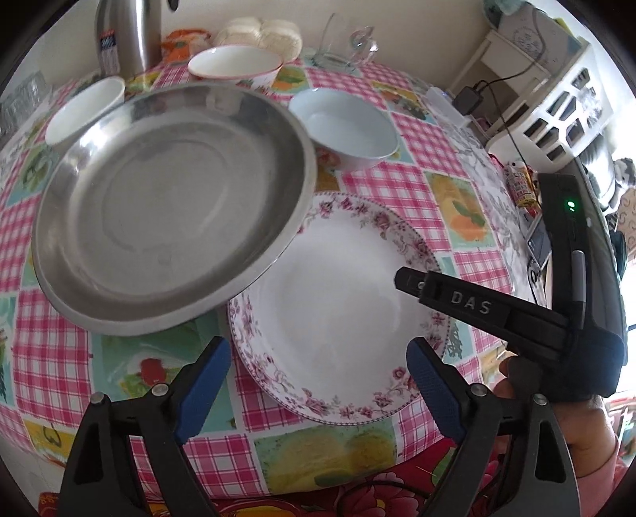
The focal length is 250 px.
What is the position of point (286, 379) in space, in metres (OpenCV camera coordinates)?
(-0.021, 0.072, 0.154)

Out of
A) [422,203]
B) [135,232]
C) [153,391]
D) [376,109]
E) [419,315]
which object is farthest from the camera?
[422,203]

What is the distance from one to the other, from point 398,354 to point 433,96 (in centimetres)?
54.5

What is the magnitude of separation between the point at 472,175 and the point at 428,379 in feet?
1.310

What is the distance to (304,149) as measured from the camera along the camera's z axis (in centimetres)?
16.0

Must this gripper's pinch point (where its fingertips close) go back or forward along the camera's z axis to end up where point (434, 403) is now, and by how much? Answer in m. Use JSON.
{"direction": "back", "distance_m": 0.055}

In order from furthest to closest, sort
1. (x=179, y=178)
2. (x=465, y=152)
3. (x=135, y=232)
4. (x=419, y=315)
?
1. (x=465, y=152)
2. (x=419, y=315)
3. (x=179, y=178)
4. (x=135, y=232)

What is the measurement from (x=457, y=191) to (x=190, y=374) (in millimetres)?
372

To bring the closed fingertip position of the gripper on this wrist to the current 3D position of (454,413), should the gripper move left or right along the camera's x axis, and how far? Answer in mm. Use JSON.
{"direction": "right", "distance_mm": 45}

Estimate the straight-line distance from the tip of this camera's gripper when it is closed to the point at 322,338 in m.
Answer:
0.052

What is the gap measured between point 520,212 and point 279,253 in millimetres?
531

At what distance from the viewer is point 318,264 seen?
7.76 inches

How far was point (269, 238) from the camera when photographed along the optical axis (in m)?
0.141

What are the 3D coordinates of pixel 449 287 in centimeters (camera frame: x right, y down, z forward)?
(7.0, 0.7, 11.5)

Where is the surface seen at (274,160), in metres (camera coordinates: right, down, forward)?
(-0.034, -0.090, 0.178)

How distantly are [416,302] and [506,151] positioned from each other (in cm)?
52.3

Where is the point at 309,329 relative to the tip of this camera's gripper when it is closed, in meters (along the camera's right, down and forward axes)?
(-0.005, 0.007, 0.049)

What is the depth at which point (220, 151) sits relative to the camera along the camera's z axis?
0.576 feet

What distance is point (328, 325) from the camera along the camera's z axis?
0.606 feet

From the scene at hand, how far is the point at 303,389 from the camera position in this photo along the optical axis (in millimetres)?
157

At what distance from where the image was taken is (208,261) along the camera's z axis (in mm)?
146

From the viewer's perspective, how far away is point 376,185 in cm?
25.3

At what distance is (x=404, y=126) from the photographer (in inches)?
12.44

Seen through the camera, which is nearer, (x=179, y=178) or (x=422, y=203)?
(x=179, y=178)

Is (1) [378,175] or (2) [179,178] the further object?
(1) [378,175]

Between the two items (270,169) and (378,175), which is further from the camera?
(378,175)

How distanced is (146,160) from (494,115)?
3.387 feet
